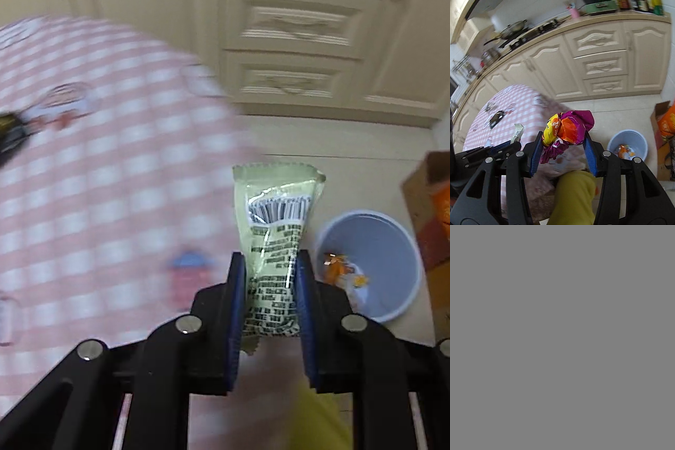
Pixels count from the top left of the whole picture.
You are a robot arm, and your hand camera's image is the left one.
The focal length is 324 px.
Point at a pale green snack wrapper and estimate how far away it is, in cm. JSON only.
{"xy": [277, 220], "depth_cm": 12.4}
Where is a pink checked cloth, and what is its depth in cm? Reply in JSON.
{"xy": [53, 222], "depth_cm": 15.7}
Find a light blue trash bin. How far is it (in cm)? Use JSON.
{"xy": [368, 264], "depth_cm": 82.8}
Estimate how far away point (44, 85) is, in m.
0.208
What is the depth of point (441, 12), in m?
0.699
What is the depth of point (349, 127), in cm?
113.7
